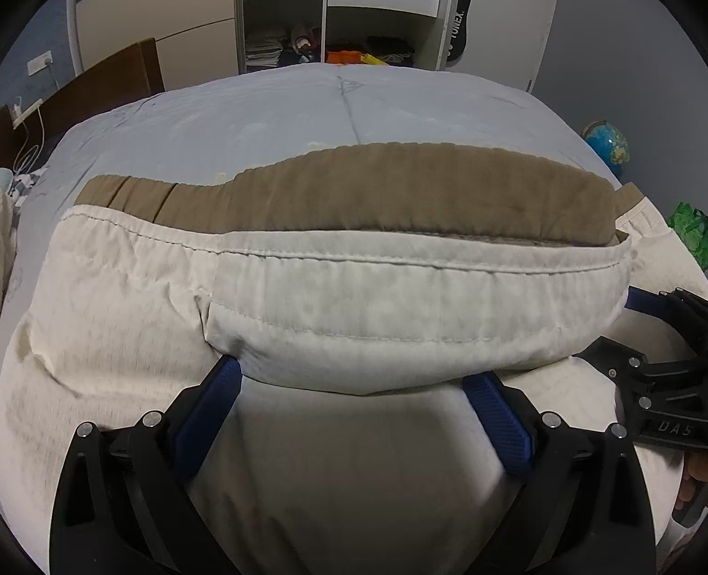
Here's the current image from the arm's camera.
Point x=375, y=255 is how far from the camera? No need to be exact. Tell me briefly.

10 centimetres from the camera.

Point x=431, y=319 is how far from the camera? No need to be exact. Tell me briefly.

9 centimetres from the camera.

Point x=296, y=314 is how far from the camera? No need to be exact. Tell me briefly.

10 centimetres from the camera.

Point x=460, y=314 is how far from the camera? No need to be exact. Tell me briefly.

9 centimetres from the camera.

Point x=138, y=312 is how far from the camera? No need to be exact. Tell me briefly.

12 centimetres from the camera.

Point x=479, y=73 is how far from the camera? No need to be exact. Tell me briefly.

140 centimetres from the camera.

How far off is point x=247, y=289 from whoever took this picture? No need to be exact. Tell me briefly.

About 11 centimetres.

